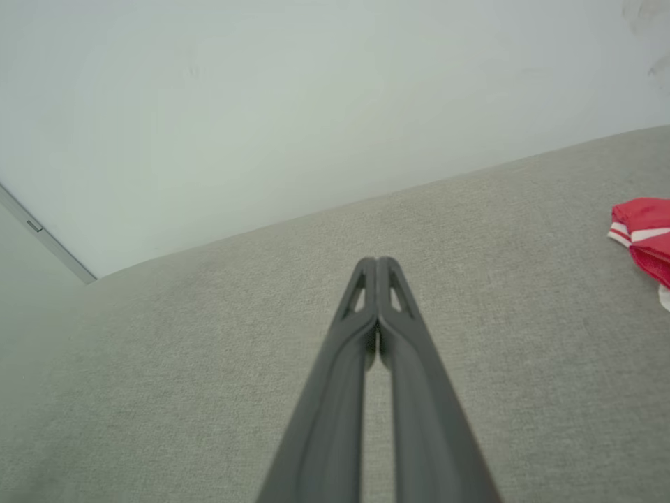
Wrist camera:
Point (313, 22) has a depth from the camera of 54 cm.
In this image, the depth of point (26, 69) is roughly 70 cm.
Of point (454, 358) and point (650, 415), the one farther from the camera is point (454, 358).
